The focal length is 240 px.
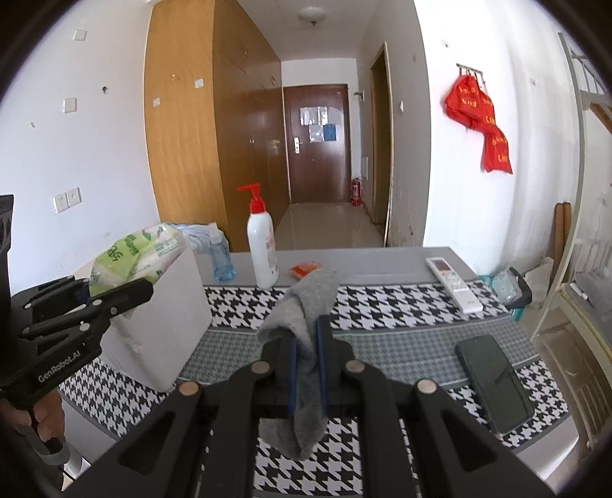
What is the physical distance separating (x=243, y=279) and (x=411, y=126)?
148.7cm

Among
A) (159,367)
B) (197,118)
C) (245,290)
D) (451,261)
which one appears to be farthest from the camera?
(197,118)

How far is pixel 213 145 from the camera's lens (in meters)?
1.25

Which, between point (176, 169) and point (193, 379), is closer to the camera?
point (193, 379)

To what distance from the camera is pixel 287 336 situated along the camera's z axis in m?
0.10

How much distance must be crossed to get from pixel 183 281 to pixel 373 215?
9.184 feet

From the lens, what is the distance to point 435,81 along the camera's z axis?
858 millimetres

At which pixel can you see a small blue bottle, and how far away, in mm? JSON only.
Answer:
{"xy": [220, 256], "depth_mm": 464}

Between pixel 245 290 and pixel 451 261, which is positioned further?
pixel 451 261

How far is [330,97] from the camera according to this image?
119.28 inches

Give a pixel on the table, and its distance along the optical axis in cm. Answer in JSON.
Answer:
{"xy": [382, 259], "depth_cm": 52.8}

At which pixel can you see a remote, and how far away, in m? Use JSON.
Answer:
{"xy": [453, 283], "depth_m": 0.385}

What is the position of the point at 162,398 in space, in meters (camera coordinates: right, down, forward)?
(-0.192, 0.184, 0.229)

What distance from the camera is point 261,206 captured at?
1.319 feet

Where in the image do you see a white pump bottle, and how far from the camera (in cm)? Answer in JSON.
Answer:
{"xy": [262, 253], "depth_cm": 41.8}

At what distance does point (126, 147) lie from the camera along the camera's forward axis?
1.04m

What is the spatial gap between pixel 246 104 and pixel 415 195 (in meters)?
1.55

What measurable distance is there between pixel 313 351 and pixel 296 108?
154.39 inches

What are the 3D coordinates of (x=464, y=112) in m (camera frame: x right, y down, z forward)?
(0.828, -0.781, 0.834)

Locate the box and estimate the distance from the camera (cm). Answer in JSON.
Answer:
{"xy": [168, 329], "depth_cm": 25.8}

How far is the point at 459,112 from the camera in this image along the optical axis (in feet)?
2.81

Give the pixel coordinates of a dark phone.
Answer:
(493, 383)

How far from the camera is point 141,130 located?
1.14 metres
